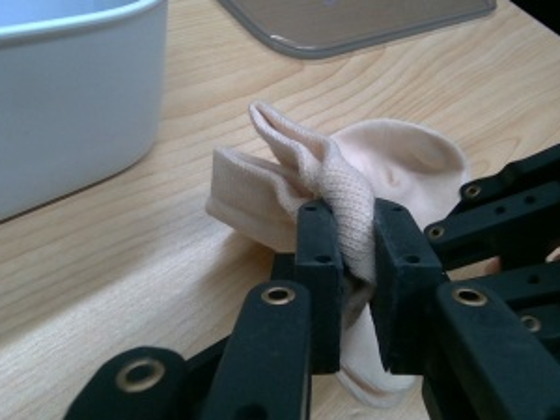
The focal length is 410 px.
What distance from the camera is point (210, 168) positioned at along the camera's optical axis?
0.638 ft

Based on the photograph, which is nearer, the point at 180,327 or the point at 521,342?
the point at 521,342

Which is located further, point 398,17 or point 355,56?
point 398,17

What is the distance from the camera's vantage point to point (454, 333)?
61mm

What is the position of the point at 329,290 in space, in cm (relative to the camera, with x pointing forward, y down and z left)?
(7.8, 1.6, -1.0)

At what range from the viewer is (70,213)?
16.5 cm

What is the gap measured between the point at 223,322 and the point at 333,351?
0.270 ft

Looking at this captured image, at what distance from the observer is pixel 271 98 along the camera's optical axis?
236mm

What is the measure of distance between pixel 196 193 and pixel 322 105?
10.2 centimetres

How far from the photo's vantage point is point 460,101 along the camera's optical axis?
28.7 centimetres

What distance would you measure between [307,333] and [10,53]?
102 mm

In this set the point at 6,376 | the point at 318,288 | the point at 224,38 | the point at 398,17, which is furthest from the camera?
the point at 398,17

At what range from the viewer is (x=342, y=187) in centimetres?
10.1

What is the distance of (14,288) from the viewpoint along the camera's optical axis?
0.145m

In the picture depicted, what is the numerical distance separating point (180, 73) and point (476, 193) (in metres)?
0.167

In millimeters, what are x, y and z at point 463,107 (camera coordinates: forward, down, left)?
(284, -75, -133)

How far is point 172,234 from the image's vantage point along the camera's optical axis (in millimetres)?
170

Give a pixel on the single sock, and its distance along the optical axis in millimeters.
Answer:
[353,185], 101 millimeters
